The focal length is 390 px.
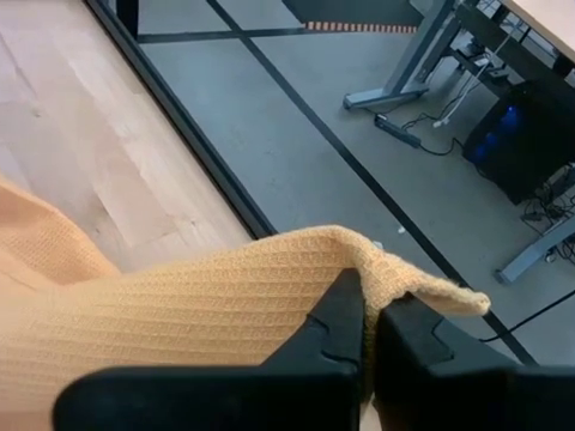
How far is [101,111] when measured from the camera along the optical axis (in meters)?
0.47

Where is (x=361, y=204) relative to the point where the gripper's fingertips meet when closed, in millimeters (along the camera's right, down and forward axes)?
(323, -72, 1676)

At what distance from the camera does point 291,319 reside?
116mm

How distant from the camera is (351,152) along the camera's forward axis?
1974mm

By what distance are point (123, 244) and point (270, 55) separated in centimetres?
209.2

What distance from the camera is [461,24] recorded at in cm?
213.0

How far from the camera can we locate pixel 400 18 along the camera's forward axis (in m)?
3.13

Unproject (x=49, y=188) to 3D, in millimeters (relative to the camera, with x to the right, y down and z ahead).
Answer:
(-224, -25, 392)

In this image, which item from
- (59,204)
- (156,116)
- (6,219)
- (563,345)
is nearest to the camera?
(6,219)

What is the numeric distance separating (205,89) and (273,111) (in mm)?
339

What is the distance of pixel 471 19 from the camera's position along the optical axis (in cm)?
208.4

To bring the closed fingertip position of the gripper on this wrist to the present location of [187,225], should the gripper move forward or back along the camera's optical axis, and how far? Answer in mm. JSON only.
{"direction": "forward", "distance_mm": 306}

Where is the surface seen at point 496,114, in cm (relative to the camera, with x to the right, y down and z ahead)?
(122.8, -59.5, 216.9)

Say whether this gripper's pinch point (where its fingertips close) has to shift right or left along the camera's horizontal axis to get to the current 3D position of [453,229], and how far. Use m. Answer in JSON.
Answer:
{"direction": "right", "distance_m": 0.819}

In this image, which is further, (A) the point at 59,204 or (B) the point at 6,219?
(A) the point at 59,204

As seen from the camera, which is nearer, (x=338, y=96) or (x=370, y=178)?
(x=370, y=178)

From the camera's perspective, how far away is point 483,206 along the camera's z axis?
81.55 inches

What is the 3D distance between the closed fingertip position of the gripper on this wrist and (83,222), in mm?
346

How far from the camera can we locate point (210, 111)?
6.004ft

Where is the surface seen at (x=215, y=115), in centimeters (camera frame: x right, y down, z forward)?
(-32.4, -45.6, 182.2)

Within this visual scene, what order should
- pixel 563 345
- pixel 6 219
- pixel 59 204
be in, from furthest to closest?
pixel 563 345
pixel 59 204
pixel 6 219

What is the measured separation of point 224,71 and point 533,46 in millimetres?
1760

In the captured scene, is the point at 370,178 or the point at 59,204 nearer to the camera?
the point at 59,204

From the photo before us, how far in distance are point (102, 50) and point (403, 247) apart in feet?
4.75

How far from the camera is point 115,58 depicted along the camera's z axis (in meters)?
0.53
